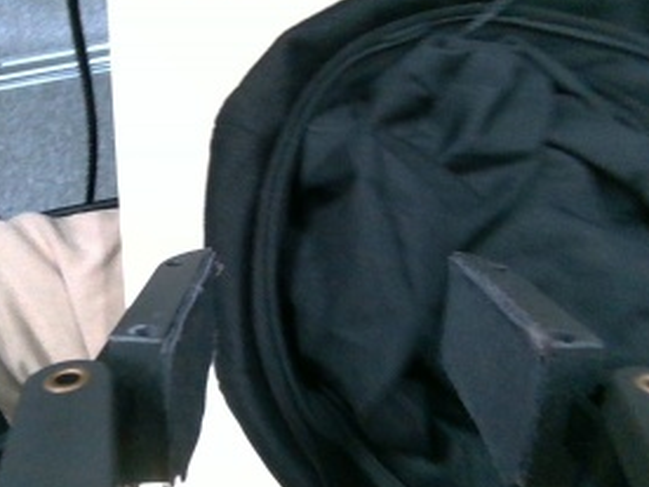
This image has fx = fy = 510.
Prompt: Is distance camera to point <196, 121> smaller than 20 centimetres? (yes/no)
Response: No.

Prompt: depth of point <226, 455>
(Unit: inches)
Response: Depth: 7.0 inches.

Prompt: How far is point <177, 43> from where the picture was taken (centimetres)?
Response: The depth is 26.1 centimetres.

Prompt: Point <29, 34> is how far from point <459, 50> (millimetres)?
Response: They're about 1180 millimetres apart.

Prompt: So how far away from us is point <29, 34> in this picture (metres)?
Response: Around 1.069 metres.

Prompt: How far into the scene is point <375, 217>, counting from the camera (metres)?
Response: 0.175 metres, roughly.

